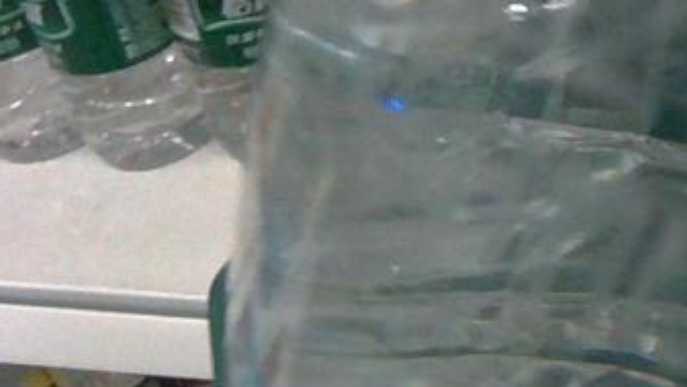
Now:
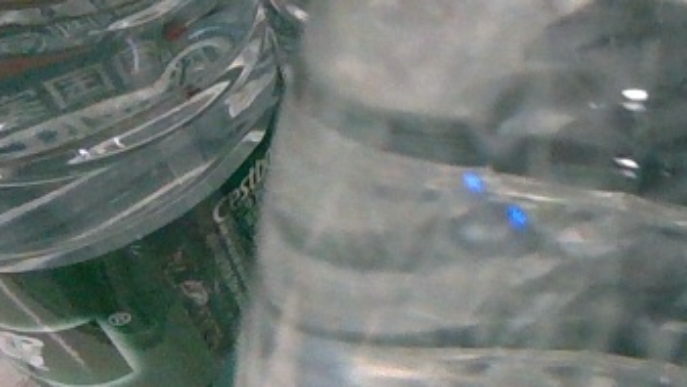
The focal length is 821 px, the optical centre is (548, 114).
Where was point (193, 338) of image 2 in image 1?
[93, 19]
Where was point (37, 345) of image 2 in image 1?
[38, 9]
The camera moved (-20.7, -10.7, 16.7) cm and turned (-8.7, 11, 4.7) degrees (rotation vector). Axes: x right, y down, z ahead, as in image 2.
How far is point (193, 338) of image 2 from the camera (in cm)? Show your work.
In image 1: (93, 19)
Lens distortion: small
Without the rotation = (93, 19) rotated by (8.7, -11, -4.7) degrees = (-172, -82)
Parallax in y = -82 - 338 = -420 px
Pixels from centre = -82 - 114 = -196 px
Depth = (focal length * move down - pixels from centre * move ahead) / parallax = (821 * (-10.7) - (-196) * 16.7) / (-420) = (-8784.7 - (-3273.2)) / (-420) = -5511.5 / (-420) = 13.1 cm
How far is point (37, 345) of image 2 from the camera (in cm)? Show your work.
In image 1: (38, 9)
Lens distortion: small
Without the rotation = (38, 9) rotated by (8.7, -11, -4.7) degrees = (-250, -91)
Parallax in y = -91 - 345 = -436 px
Pixels from centre = -91 - 114 = -205 px
Depth = (focal length * move down - pixels from centre * move ahead) / parallax = (821 * (-10.7) - (-205) * 16.7) / (-436) = (-8784.7 - (-3423.5)) / (-436) = -5361.2 / (-436) = 12.3 cm
